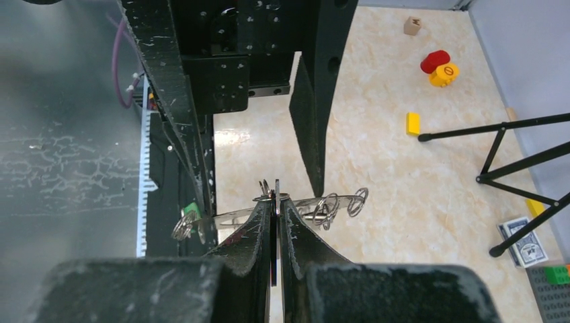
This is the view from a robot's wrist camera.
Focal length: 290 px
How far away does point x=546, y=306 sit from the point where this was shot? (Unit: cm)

About 55.4 cm.

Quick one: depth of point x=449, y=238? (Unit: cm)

I'd estimate 57.6 cm.

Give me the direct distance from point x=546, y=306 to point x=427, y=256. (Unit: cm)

Around 24.8 cm.

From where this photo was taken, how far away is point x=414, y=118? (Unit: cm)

It's 64.3 cm away.

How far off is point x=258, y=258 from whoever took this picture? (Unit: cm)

7.7 cm.

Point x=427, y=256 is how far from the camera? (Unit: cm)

Its depth is about 55.6 cm.

